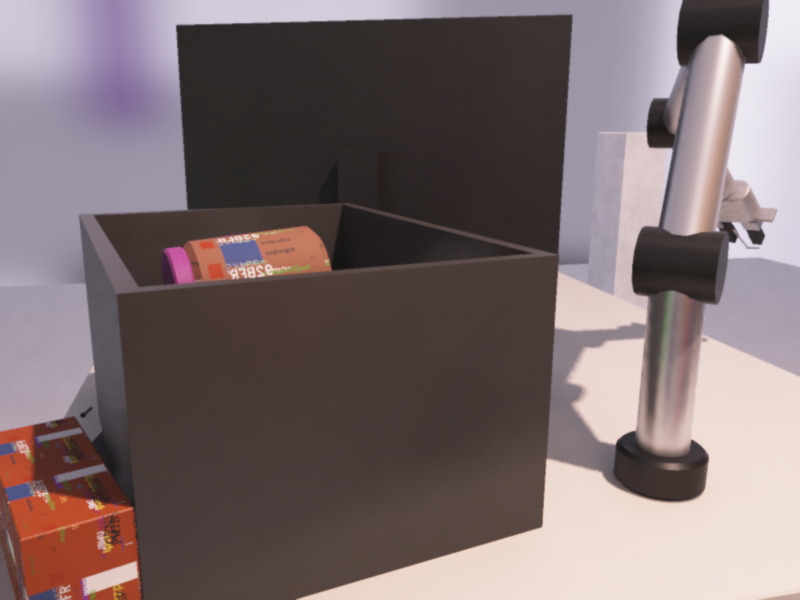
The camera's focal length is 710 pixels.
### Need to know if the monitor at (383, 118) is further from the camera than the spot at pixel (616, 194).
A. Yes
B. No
B. No

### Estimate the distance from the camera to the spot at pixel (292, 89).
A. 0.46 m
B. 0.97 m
B. 0.97 m

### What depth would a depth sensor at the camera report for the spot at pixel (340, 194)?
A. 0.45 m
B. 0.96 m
B. 0.96 m

